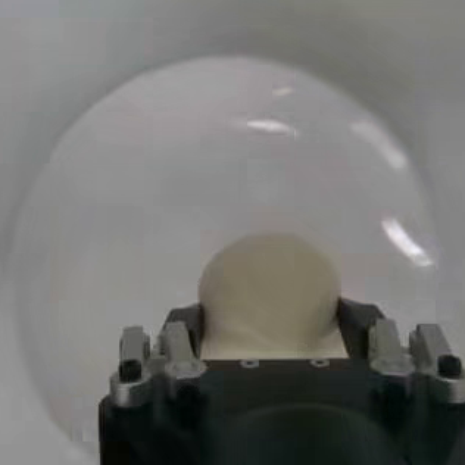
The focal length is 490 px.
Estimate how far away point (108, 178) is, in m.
0.333
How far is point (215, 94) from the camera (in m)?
0.344
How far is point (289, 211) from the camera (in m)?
0.372
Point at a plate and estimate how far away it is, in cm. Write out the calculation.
Pixel: (143, 187)
Endpoints: (16, 301), (401, 154)
Size in the image = √((401 − 16)² + (301 − 154)²) = 412 px
True size ≈ 29.3 cm
Depth = focal length × true size / size in the image = 490 × 29.3 / 412 = 34.8 cm
